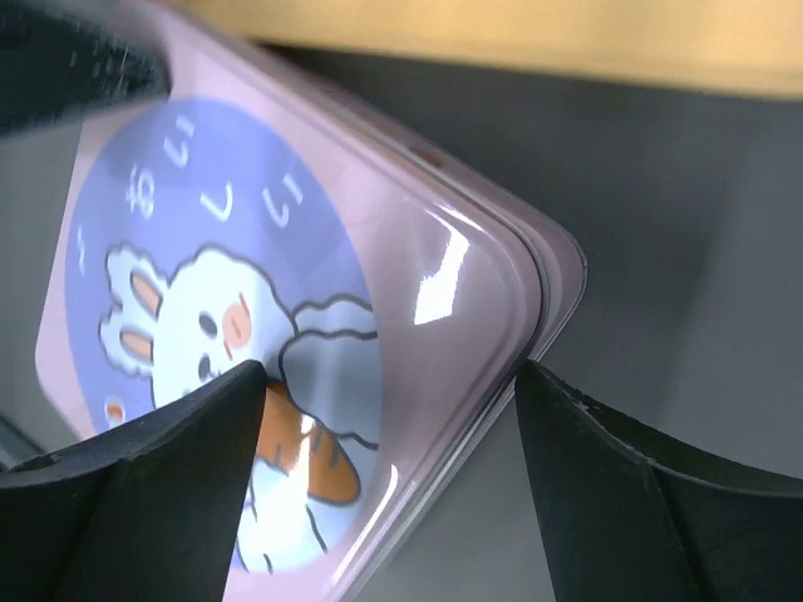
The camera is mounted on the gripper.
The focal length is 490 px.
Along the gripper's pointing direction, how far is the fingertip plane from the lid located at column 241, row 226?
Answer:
3.0 centimeters.
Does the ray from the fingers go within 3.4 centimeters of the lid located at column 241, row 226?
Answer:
No.
